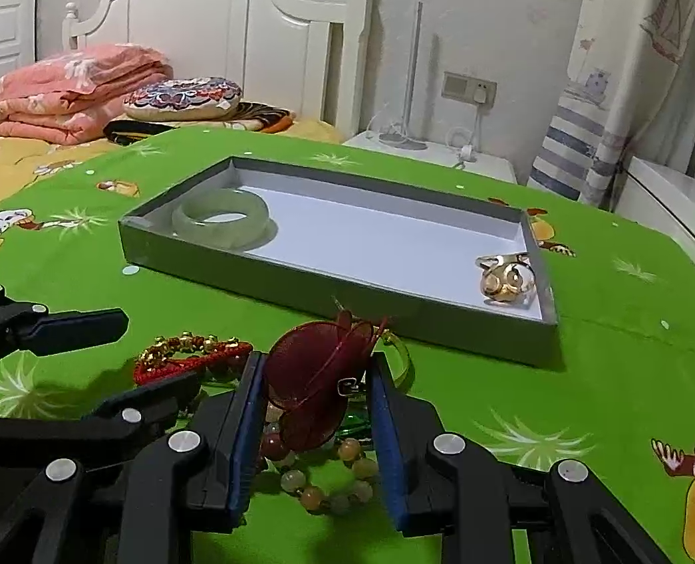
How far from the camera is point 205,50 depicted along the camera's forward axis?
4.277 ft

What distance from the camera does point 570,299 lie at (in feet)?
0.941

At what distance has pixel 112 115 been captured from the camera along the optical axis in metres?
1.120

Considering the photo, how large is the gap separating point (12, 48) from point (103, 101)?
124.2 cm

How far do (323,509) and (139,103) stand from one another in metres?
1.168

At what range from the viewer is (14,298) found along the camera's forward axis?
8.35 inches

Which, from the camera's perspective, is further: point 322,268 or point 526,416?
point 322,268

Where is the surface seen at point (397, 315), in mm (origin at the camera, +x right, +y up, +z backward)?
(27, -18, -225)

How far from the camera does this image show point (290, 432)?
0.380 feet

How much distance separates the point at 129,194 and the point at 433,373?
1.079 ft

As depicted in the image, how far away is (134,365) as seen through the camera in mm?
188

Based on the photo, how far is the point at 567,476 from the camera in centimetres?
6.5

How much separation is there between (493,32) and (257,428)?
1326 mm

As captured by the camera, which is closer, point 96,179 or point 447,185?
point 96,179

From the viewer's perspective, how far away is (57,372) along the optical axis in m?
0.173

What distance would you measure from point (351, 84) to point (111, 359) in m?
1.250

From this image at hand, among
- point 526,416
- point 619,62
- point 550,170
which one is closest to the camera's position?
point 526,416

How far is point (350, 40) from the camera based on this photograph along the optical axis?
1.143 m

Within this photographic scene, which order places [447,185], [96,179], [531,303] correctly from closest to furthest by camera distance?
1. [531,303]
2. [96,179]
3. [447,185]

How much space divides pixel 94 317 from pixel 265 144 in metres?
0.431

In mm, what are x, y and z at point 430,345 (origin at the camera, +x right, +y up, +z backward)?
(48, -36, -230)

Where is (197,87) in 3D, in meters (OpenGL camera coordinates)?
(-0.426, 0.562, -1.033)

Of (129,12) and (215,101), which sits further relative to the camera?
(129,12)
